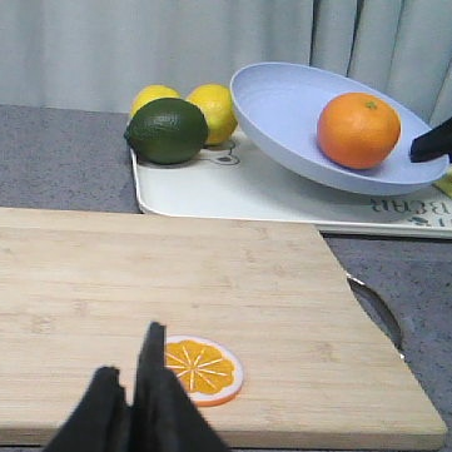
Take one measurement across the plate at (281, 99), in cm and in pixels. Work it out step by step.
Physical span: about 22.0 cm
Edges: (230, 89), (442, 173)
Apparent span = sqrt((442 - 230)^2 + (173 - 89)^2) = 228 px
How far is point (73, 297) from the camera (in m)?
0.406
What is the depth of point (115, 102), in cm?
79.9
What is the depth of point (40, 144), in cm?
68.4
